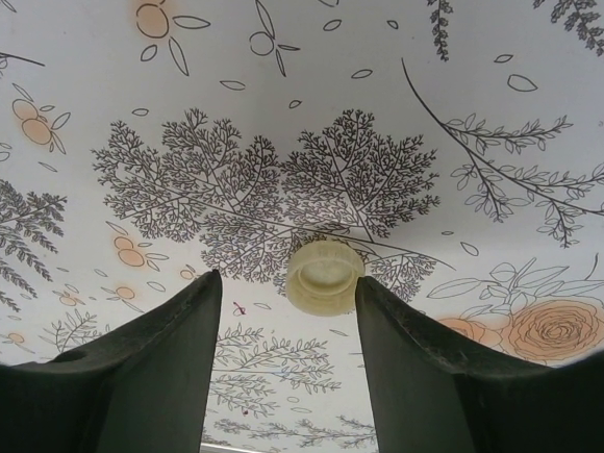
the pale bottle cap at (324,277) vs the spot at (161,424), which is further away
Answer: the pale bottle cap at (324,277)
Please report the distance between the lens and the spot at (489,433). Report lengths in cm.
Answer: 5.6 cm
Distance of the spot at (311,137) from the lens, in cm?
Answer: 13.1 cm
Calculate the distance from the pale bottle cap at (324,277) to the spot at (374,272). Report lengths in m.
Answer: 0.020 m
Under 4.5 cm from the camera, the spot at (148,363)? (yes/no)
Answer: no
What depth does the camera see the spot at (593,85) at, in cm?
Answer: 11.2 cm
